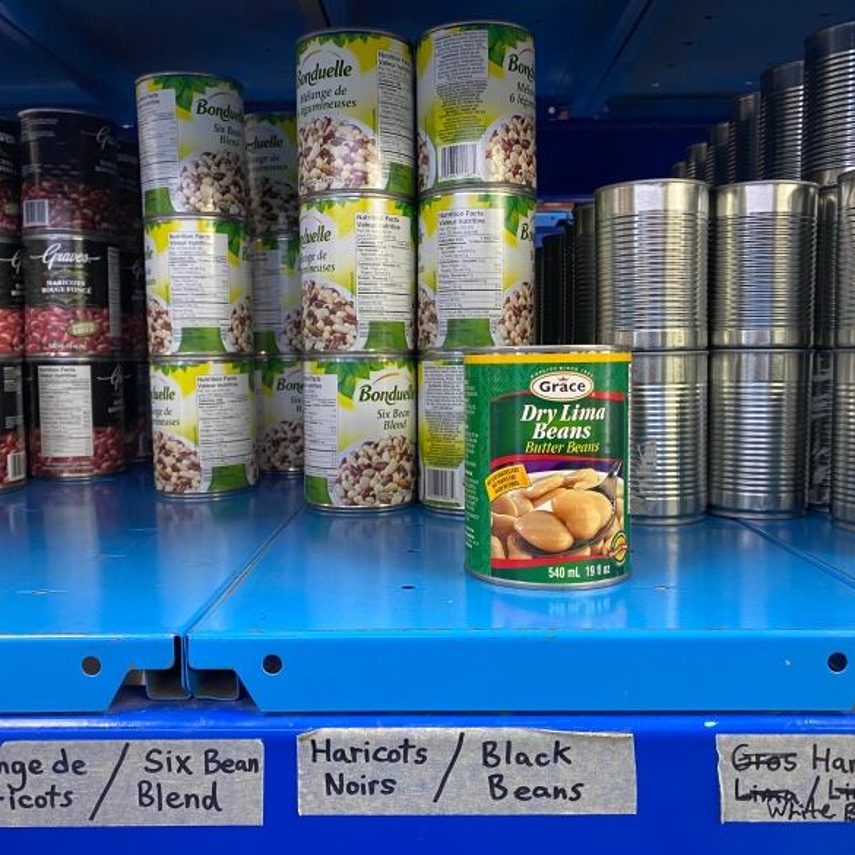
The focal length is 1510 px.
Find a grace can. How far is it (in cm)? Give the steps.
Position in the image: (548, 466)
Endpoints: (545, 347), (548, 586)
Span in the image = √((548 - 545)² + (586 - 347)²) = 239 px
Physical span ≈ 12.8 cm
Distance from the camera = focal length × physical span / span in the image = 1510 × 12.8 / 239 = 80.9 cm
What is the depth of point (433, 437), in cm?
103.6
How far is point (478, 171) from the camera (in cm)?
101.1
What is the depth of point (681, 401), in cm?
98.2
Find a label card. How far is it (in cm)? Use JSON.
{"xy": [89, 784], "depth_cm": 72.5}
